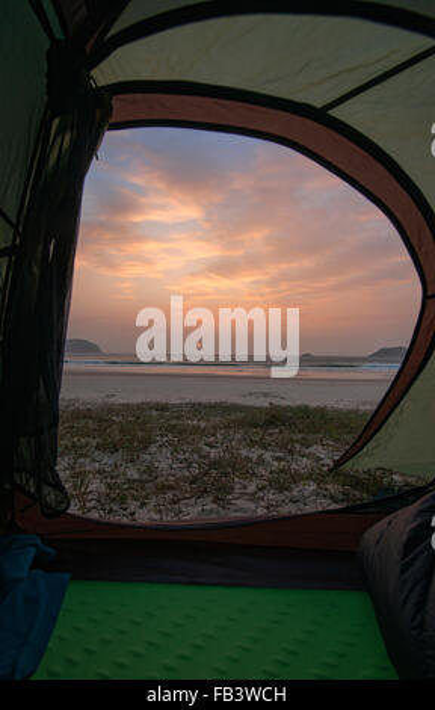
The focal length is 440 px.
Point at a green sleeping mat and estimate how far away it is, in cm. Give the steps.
Position in the image: (212, 633)
Endpoints: (55, 633), (381, 636)
Apparent size = √((381 − 55)² + (636 − 633)²) = 326 px
True size ≈ 53.0 cm
Depth = focal length × true size ÷ apparent size = 440 × 53.0 ÷ 326 = 71.5 cm
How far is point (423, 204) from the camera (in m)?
0.940
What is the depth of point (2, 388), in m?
0.777
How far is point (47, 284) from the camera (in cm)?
77.2
